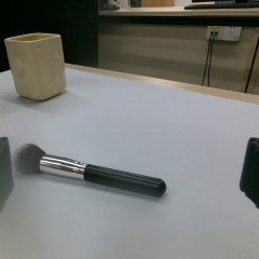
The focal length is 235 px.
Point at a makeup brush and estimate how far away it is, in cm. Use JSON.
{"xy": [92, 174], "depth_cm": 23.4}
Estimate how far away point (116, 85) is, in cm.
49.3
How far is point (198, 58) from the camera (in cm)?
141.5
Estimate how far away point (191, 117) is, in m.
0.355
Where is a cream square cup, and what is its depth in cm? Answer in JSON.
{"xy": [37, 65], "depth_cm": 40.2}
